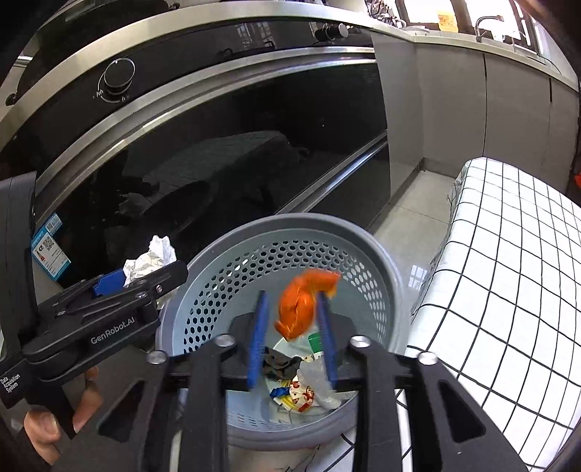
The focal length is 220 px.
Prompt: From the camera, how far is pixel [175, 199]? Tell me briefly.
Response: Its depth is about 28.7 cm.

Prompt: From the camera, how far is pixel [325, 63]? Tell me briefly.
Response: Its depth is about 35.6 cm.

Prompt: From the camera, how far is pixel [320, 164]? Tell me briefly.
Response: Its depth is about 46.9 cm.

Prompt: From the camera, how far is pixel [118, 143]? Tell me briefly.
Response: Its depth is about 19.2 cm.

Prompt: From the camera, how far is pixel [462, 276]? Tell me briefly.
Response: Its depth is about 18.1 cm.

